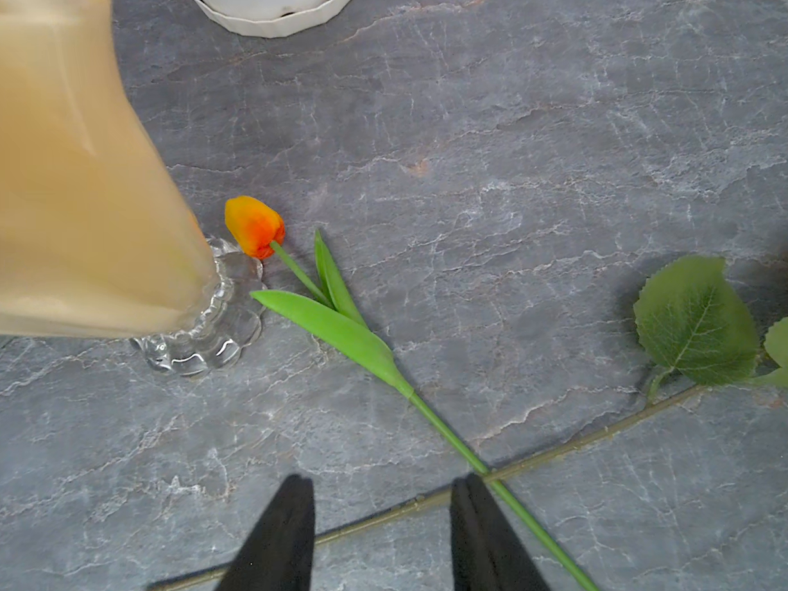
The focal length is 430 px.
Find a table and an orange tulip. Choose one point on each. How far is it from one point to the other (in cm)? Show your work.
Table: at (559, 150), depth ≈ 32.1 cm
Orange tulip: at (253, 225), depth ≈ 27.9 cm
Gap across the image ≈ 22.2 cm
Depth gap = 32.1 - 27.9 = 4.2 cm
Straight-line distance = sqrt(gap across the image^2 + depth gap^2) = sqrt(22.2^2 + 4.2^2) = 22.6 cm
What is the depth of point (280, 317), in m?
0.288
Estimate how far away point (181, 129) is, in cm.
34.3
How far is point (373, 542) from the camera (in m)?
0.241
